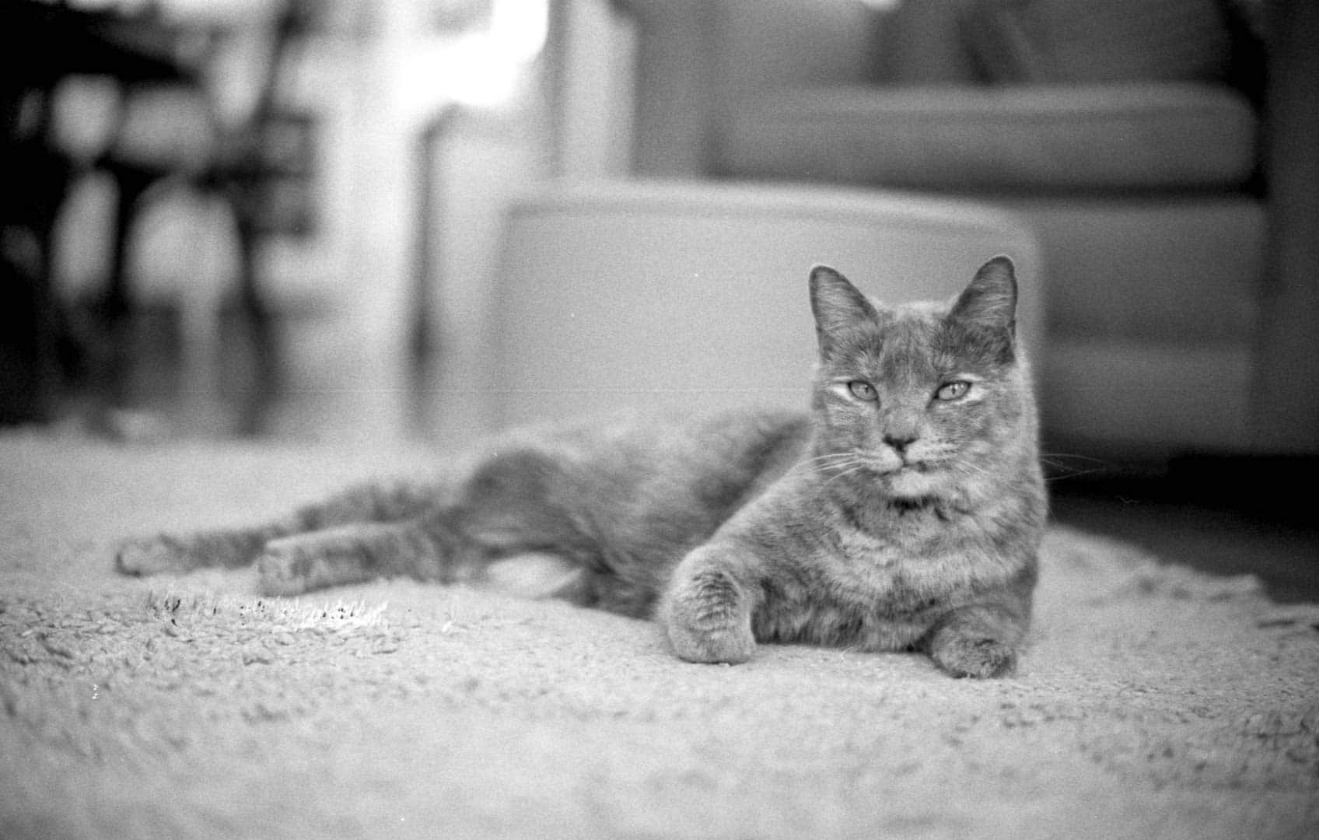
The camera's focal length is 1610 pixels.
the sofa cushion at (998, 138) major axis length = 0.5 metres.
